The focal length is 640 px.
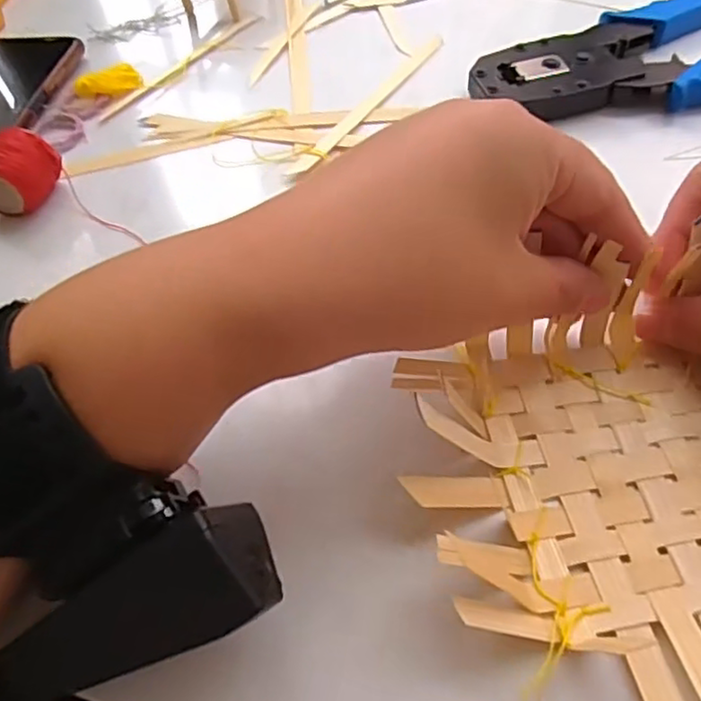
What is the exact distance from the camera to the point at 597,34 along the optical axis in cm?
33.9

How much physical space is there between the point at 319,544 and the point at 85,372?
0.338 feet

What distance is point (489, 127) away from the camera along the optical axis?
0.550 ft

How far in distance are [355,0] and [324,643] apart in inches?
14.93

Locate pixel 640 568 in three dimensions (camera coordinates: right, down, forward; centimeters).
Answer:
(8.8, 6.6, 19.9)

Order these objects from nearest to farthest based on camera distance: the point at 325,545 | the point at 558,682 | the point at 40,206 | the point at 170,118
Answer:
the point at 558,682, the point at 325,545, the point at 40,206, the point at 170,118

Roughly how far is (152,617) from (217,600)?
2.2 cm

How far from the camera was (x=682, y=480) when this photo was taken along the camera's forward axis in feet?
0.703

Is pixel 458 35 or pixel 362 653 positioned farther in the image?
pixel 458 35

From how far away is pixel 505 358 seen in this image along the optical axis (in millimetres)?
242

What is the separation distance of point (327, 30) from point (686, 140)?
8.63 inches

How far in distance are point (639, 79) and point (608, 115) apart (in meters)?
0.023

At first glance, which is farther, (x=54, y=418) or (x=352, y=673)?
(x=352, y=673)

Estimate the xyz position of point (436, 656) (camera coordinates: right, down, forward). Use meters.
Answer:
(0.026, 0.090, 0.197)

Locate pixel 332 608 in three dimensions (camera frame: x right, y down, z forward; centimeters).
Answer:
(-0.6, 8.1, 20.7)

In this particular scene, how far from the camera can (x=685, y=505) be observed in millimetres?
209

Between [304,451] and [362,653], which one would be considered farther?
[304,451]

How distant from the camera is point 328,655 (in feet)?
0.656

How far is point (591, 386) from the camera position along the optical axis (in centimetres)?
23.7

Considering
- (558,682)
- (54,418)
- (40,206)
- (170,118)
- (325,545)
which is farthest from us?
(170,118)

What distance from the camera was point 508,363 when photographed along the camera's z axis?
0.241m

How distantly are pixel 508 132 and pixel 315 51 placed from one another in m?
0.250

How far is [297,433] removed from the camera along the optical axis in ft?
0.750
